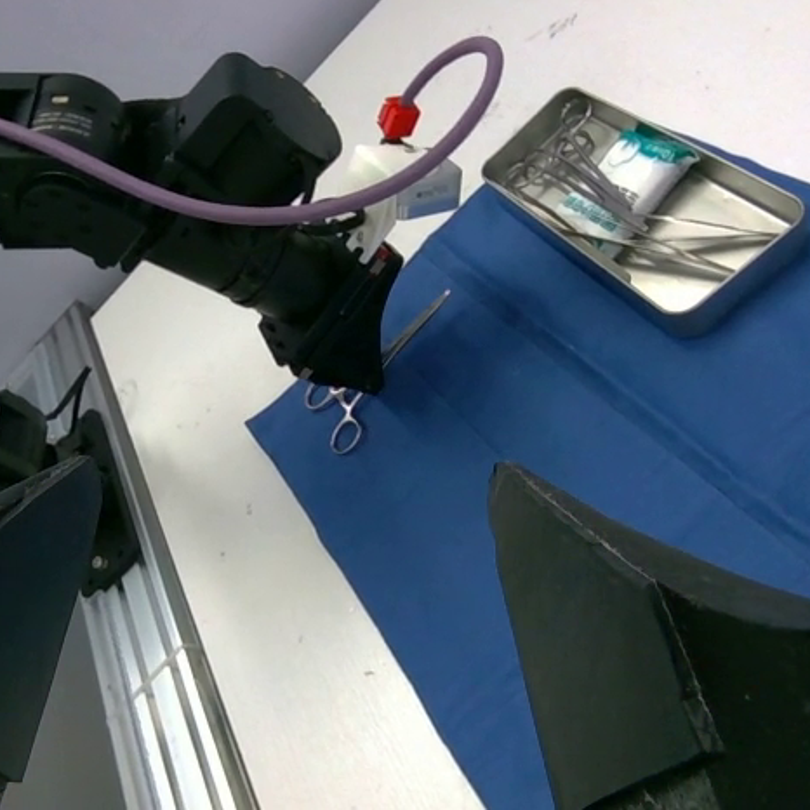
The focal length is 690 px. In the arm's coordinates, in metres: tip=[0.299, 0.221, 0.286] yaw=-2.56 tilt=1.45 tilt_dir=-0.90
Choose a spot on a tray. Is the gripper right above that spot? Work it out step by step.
Tray: at (723, 193)
Where the gripper would land: (628, 662)
Error right in the image ≈ 0.115 m
Error up in the image ≈ 0.255 m
Image right, in the arm's axes = (cos(yaw), sin(yaw)) = (cos(-2.56), sin(-2.56)) = (-0.836, -0.549)
Image up, in the arm's axes = (-sin(yaw), cos(yaw)) = (0.549, -0.836)
Move = error right * image right + error up * image up = 0.115 * (-0.836, -0.549) + 0.255 * (0.549, -0.836) = (0.044, -0.276) m
Target = tip + move = (0.299, 0.221) + (0.044, -0.276) = (0.343, -0.055) m
Length of the move = sqrt(0.044^2 + (-0.276)^2) = 0.279 m
Lined up (within 0.02 m)? 0.279 >= 0.02, so no
